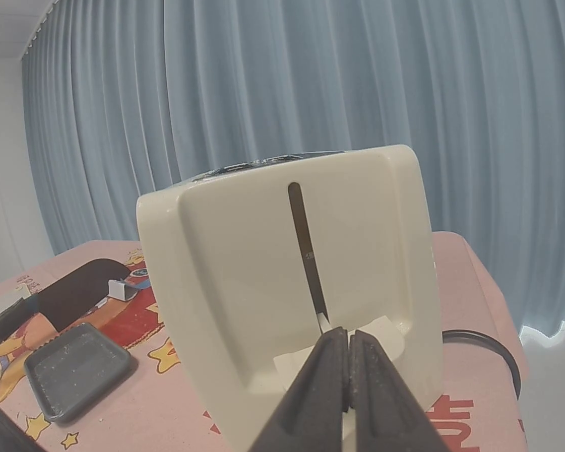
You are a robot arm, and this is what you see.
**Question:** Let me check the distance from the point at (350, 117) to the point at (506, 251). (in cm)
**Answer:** about 76.8cm

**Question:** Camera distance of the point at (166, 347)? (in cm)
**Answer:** about 26.9cm

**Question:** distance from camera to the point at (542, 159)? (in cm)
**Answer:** about 56.6cm

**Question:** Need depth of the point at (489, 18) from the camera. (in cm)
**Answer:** about 49.7cm

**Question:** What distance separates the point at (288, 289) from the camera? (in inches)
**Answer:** about 3.9in

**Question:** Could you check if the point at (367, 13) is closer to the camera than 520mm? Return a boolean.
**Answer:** false

